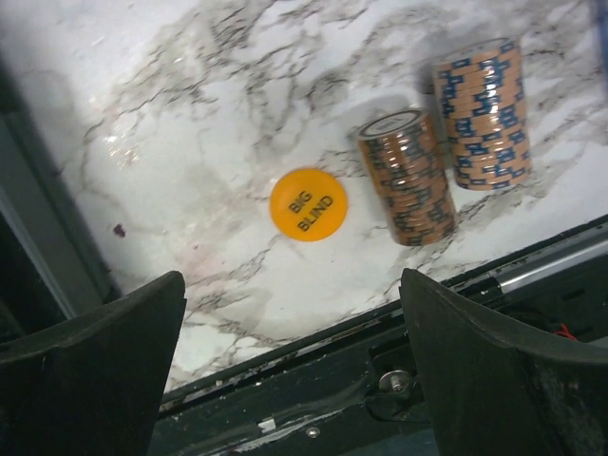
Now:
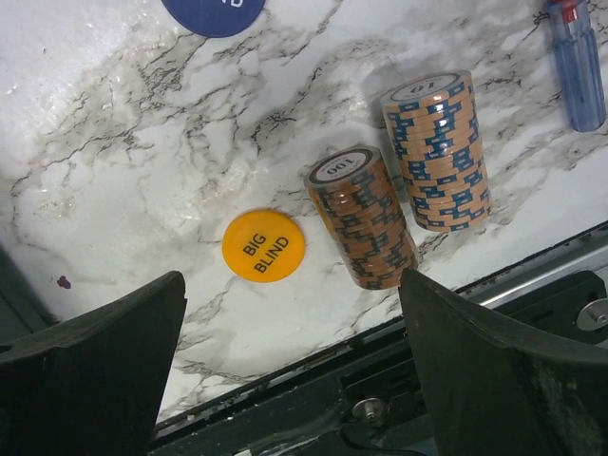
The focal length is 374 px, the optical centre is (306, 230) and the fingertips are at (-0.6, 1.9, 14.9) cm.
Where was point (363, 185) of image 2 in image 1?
[412, 137]
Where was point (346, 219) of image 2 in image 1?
[393, 171]
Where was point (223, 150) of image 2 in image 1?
[280, 108]
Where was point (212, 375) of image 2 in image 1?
[246, 336]
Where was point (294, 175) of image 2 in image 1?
[343, 135]
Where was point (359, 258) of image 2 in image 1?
[402, 212]
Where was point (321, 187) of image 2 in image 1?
[372, 139]
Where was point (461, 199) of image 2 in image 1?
[504, 157]
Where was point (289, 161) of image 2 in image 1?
[339, 121]
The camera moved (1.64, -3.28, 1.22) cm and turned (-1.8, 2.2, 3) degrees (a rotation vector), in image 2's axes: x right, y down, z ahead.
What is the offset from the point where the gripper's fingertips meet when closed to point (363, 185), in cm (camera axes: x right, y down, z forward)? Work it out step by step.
In image 1: (412, 137)
Lens distortion: small
Corrected for the turn = (412, 137) rotated by (1.8, -2.2, -3) degrees = (392, 120)
Parallax in y = 120 - 185 = -65 px
Pixels from centre = 120 - 230 = -110 px
Depth = (focal length · move down - pixels from centre · move ahead) / parallax = (374 · (-3.28) - (-110) · 1.22) / (-65) = (-1226.72 - (-134.2)) / (-65) = -1092.52 / (-65) = 16.8 cm
Right of the camera = (x - centre x) · depth / focal length = (363 - 306) · 16.8 / 374 = 2.6 cm
Down from the camera = (y - centre y) · depth / focal length = (185 - 230) · 16.8 / 374 = -2.0 cm
From the fingertips = (right, down, depth) - fingertips = (2.6, -2.0, 16.8) - (-0.6, 1.9, 14.9) = (3.2, -3.9, 1.9) cm
Would closing now pinch that exact spot? no
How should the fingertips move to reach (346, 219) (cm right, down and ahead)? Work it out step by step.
In image 1: (393, 171)
Lens distortion: small
Corrected for the turn = (393, 171) rotated by (1.8, -2.2, -3) degrees = (375, 155)
Parallax in y = 155 - 219 = -64 px
Pixels from centre = 155 - 230 = -75 px
Depth = (focal length · move down - pixels from centre · move ahead) / parallax = (374 · (-3.28) - (-75) · 1.22) / (-64) = (-1226.72 - (-91.5)) / (-64) = -1135.22 / (-64) = 17.7 cm
Right of the camera = (x - centre x) · depth / focal length = (346 - 306) · 17.7 / 374 = 1.9 cm
Down from the camera = (y - centre y) · depth / focal length = (219 - 230) · 17.7 / 374 = -0.5 cm
From the fingertips = (right, down, depth) - fingertips = (1.9, -0.5, 17.7) - (-0.6, 1.9, 14.9) = (2.5, -2.4, 2.8) cm
Would closing now pinch that exact spot? no
